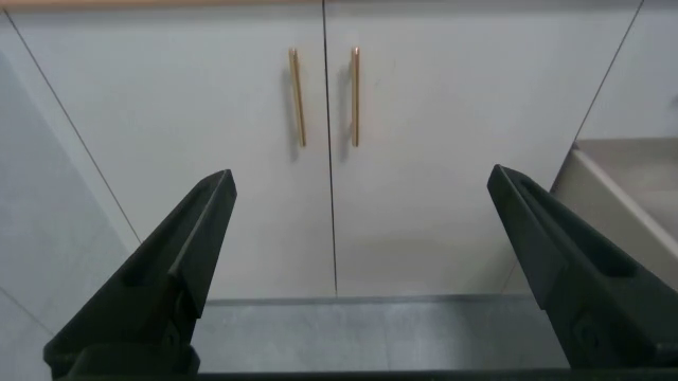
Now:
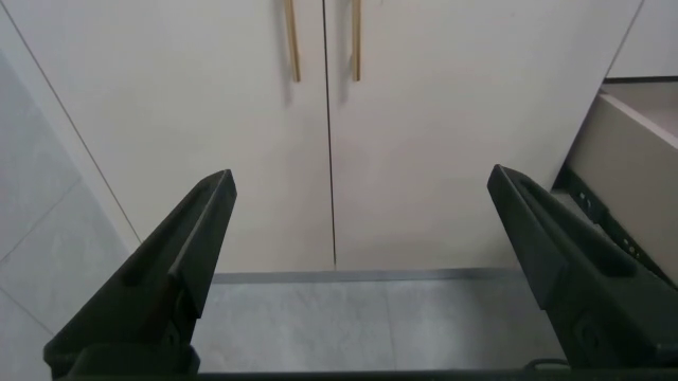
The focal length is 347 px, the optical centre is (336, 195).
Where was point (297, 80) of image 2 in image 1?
[302, 145]
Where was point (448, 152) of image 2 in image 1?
[438, 199]
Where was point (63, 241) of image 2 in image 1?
[92, 281]
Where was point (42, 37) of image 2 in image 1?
[80, 111]
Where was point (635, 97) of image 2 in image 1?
[604, 153]
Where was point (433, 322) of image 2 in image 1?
[427, 343]
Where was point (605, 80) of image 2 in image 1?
[577, 139]
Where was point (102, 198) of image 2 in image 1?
[124, 238]
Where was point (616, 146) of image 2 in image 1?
[586, 199]
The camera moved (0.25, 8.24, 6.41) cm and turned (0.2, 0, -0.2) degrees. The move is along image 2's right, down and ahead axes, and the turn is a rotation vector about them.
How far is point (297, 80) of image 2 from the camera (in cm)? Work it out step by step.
In image 1: (302, 145)
Lens distortion: small
With the camera's turn undone = (302, 145) rotated by (-0.2, 0, 0.2) degrees = (302, 146)
Shift in y = 146 − 80 = 66 px
Pixels from centre = 146 − 195 = -49 px
Depth = (focal length × move down − pixels from centre × move ahead) ÷ shift = (347 × 8.24 − (-49) × 6.41) ÷ 66 = (2859.28 − (-314.09)) ÷ 66 = 3173.37 ÷ 66 = 48.1 cm
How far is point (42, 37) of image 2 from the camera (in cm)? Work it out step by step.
In image 1: (80, 111)
Lens distortion: small
With the camera's turn undone = (80, 111) rotated by (-0.2, 0, 0.2) degrees = (81, 111)
Shift in y = 111 − 37 = 74 px
Pixels from centre = 111 − 195 = -84 px
Depth = (focal length × move down − pixels from centre × move ahead) ÷ shift = (347 × 8.24 − (-84) × 6.41) ÷ 74 = (2859.28 − (-538.44)) ÷ 74 = 3397.72 ÷ 74 = 45.9 cm
